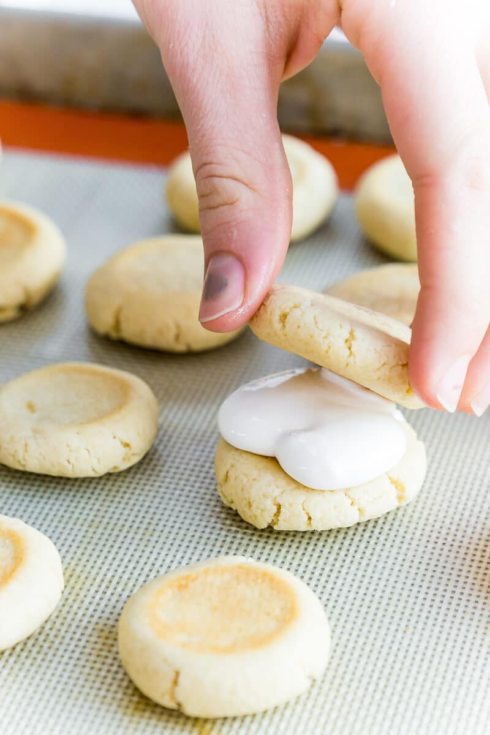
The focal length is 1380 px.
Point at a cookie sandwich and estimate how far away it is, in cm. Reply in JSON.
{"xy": [321, 419], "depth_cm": 31.8}
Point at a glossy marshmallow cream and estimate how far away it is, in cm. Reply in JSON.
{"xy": [316, 427], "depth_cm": 31.5}
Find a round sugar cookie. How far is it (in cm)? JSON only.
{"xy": [223, 637], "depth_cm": 28.0}
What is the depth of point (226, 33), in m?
0.314
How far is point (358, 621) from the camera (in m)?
0.298
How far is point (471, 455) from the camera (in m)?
0.345
